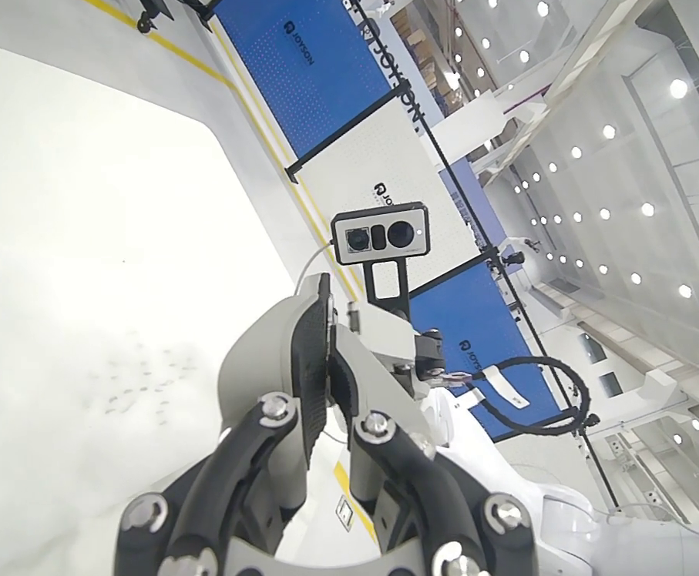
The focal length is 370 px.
Is the camera closer to the surface at (280,95) than to the surface at (48,249)? -> no
Is the camera closer to the surface at (314,524) than to the surface at (458,94)? -> yes
Is the camera closer to the surface at (589,312) than to the surface at (663,183)? -> no
how about the surface at (394,111), is it farther than 2 metres from the camera -> yes
